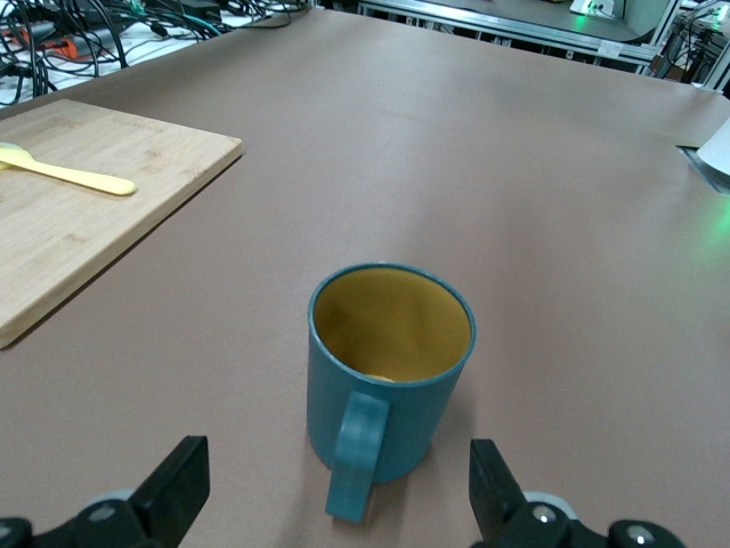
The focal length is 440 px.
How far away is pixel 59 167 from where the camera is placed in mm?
407

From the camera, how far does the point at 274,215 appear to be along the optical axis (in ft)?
1.436

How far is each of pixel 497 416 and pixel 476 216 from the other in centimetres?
26.1

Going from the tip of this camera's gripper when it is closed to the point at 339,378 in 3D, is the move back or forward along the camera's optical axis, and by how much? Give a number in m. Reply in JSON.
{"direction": "forward", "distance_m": 0.026}

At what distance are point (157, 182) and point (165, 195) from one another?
0.028 meters

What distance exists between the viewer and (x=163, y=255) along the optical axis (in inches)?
14.48

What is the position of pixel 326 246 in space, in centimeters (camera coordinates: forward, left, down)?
(41.0, 3.9, -3.0)

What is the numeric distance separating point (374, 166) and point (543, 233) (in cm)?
21.8

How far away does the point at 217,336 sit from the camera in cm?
30.9

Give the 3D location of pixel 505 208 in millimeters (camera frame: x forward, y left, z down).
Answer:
(517, -161, -83)

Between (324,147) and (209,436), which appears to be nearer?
(209,436)

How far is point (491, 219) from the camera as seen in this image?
1.609ft

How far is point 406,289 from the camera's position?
0.793ft

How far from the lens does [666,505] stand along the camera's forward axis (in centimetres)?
25.7

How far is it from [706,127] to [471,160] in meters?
0.665

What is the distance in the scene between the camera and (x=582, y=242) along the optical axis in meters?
0.480

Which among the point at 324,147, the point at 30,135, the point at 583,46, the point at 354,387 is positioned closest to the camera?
the point at 354,387

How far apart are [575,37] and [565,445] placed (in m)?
1.943

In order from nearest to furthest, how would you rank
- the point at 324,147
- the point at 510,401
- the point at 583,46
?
1. the point at 510,401
2. the point at 324,147
3. the point at 583,46

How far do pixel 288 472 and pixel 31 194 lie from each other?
0.333 meters

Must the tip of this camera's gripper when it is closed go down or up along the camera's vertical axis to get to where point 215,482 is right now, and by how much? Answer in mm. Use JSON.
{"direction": "down", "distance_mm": 45}

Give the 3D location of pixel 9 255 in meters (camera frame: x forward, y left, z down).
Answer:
(0.317, 0.260, -0.017)

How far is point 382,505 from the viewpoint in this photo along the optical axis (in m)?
0.234

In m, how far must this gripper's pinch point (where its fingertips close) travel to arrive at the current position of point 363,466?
0.020

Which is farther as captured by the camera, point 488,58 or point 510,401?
point 488,58

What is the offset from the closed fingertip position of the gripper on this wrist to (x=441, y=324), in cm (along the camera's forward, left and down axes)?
(7.3, -5.0, -3.8)

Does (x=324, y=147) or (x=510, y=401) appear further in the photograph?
(x=324, y=147)
